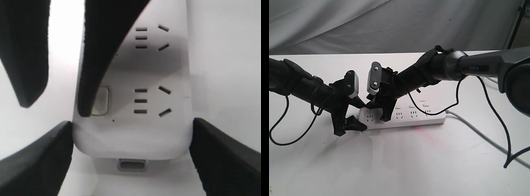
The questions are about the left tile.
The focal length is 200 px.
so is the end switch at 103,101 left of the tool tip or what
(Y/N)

Y

